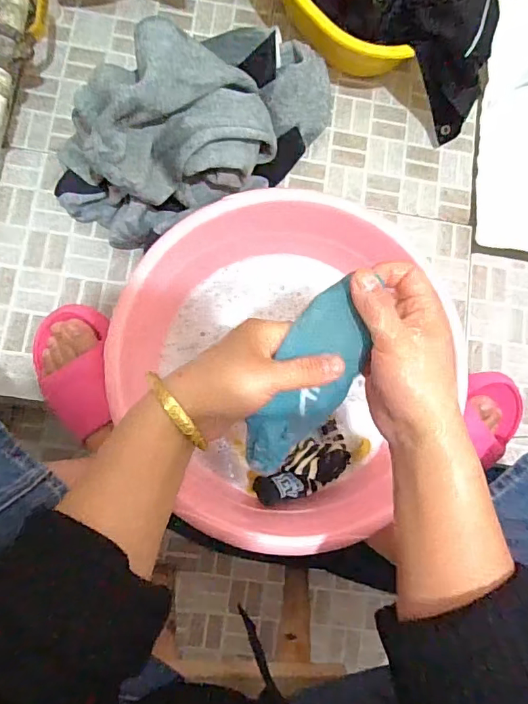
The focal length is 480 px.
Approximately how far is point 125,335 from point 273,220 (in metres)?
0.21

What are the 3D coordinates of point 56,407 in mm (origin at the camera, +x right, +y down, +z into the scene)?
(-220, 59, 505)

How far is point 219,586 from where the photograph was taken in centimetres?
69.3

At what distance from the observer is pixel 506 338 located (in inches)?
23.76

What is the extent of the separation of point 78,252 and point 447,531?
0.49 m

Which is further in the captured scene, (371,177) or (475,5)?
(371,177)

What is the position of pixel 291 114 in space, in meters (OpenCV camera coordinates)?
(0.032, -0.275, 0.553)

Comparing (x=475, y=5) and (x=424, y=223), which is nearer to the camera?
(x=475, y=5)

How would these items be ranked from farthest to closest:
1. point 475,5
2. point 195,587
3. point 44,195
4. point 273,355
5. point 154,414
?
point 195,587 → point 44,195 → point 475,5 → point 273,355 → point 154,414

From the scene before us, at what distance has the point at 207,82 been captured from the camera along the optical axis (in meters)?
0.44

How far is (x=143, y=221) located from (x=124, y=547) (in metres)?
0.36

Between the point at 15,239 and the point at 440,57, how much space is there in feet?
1.72

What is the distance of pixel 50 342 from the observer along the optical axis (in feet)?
1.62

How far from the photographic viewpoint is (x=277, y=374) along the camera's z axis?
0.30 meters

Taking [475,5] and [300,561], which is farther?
[300,561]

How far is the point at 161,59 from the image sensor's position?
40.8 centimetres

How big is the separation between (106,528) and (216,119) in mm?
365

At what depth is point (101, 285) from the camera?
1.844 ft

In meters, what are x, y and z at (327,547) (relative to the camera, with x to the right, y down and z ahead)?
(0.057, 0.177, 0.431)

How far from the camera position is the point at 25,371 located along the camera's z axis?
1.816 ft

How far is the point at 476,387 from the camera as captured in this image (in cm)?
52.2

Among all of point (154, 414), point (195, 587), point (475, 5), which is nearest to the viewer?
point (154, 414)

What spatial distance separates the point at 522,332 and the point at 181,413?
49.3 cm
